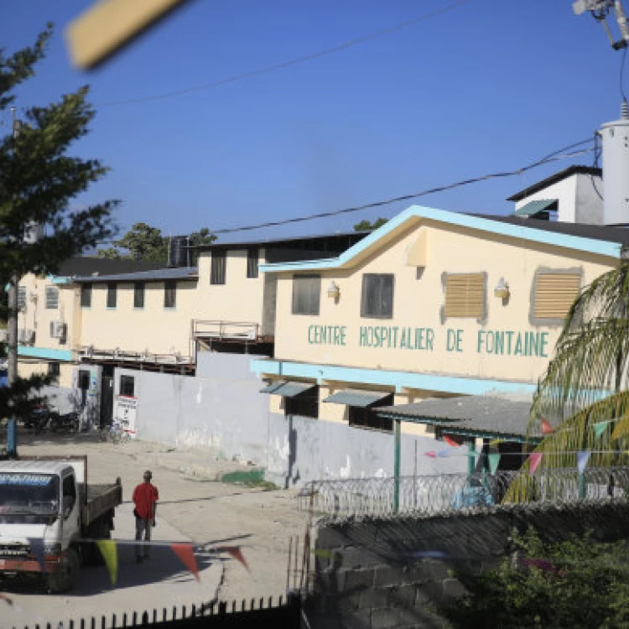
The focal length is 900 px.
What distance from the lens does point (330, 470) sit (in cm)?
2397

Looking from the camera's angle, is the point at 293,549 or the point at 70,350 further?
the point at 70,350

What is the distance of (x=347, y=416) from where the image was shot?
24.2m

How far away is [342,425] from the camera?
77.6ft

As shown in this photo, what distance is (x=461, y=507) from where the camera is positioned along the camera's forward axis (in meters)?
10.4

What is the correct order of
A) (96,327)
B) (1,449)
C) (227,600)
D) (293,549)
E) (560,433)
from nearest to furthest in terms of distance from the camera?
1. (560,433)
2. (227,600)
3. (293,549)
4. (1,449)
5. (96,327)

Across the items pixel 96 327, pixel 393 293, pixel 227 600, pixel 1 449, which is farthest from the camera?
pixel 96 327

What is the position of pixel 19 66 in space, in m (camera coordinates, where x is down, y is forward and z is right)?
(-1.84, 6.71, -2.19)

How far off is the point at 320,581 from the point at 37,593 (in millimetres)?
6561

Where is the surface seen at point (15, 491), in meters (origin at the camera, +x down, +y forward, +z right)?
(2.78, 14.23, -4.71)

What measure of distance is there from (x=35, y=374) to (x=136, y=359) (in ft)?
99.1

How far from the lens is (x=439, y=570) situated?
33.1ft

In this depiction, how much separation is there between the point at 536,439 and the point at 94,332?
3118 centimetres

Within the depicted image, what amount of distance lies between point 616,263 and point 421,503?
31.0 feet

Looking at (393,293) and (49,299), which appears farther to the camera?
(49,299)

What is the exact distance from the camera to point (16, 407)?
24.1 feet

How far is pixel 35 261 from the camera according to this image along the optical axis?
6.89 metres

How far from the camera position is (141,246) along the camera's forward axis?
260 feet

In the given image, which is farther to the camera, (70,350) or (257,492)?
(70,350)

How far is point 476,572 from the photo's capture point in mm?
10320

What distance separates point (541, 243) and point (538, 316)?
158cm

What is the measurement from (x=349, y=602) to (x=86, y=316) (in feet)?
115

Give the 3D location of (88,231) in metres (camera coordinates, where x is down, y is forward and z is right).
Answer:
(-0.66, 7.18, -1.80)
